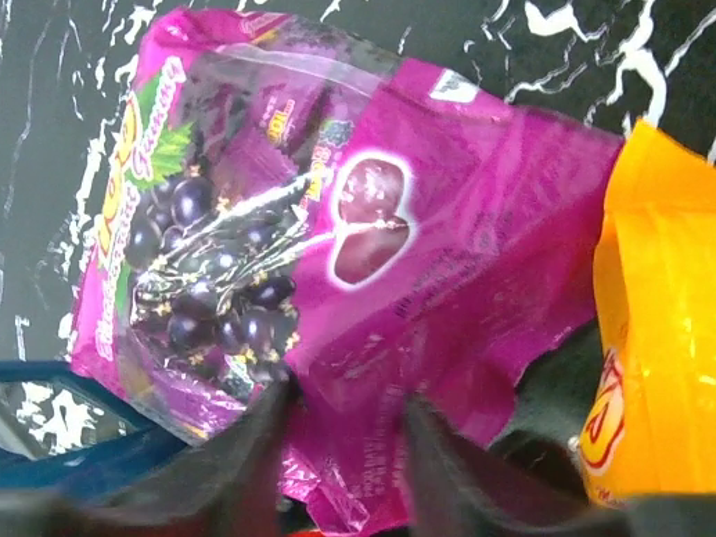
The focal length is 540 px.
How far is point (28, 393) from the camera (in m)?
0.33
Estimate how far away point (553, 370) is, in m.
0.18
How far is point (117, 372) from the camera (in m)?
0.17
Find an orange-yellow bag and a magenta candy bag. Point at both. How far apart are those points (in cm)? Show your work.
Orange-yellow bag: at (690, 415), depth ~ 9.0 cm
Magenta candy bag: at (330, 212), depth ~ 13.9 cm
Difference across the image ~ 7.7 cm
Depth difference = 13.9 - 9.0 = 4.9 cm
Distance = sqrt(difference across the image**2 + depth difference**2) = sqrt(7.7**2 + 4.9**2) = 9.1 cm
